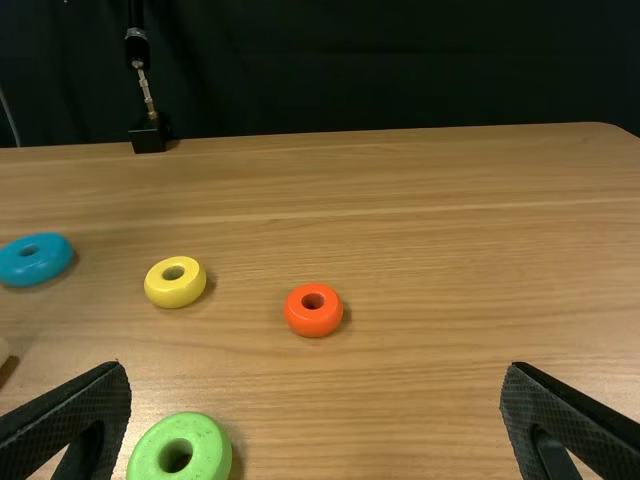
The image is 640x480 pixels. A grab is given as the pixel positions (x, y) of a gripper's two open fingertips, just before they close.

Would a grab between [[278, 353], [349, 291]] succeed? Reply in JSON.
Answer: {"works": true}

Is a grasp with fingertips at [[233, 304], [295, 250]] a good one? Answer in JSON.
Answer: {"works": false, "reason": "misses"}

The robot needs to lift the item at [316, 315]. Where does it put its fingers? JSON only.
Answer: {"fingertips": [[271, 320], [357, 315]]}

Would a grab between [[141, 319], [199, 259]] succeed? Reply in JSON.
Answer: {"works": true}

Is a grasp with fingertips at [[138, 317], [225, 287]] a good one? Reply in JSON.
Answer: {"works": false, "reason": "slips"}

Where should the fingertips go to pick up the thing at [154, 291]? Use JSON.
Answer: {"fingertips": [[135, 303], [218, 274]]}

